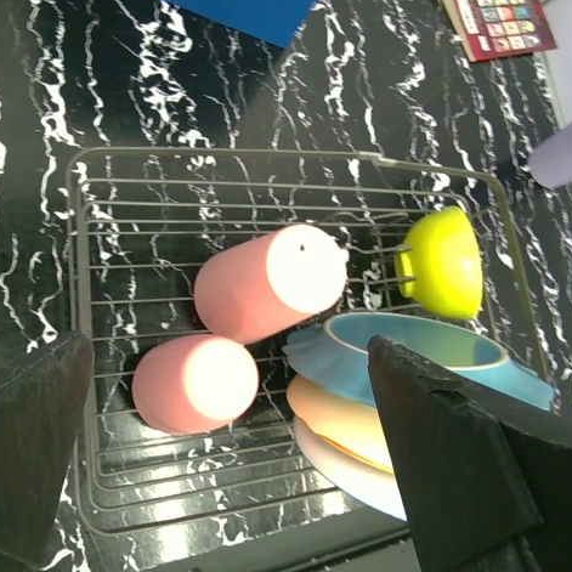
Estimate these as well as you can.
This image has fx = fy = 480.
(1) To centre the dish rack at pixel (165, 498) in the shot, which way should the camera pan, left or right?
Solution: Left.
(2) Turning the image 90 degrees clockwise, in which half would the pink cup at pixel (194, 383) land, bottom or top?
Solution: Top.
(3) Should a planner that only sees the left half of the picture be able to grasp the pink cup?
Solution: Yes.
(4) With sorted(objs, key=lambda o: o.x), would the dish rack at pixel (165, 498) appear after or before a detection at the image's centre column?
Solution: Before.
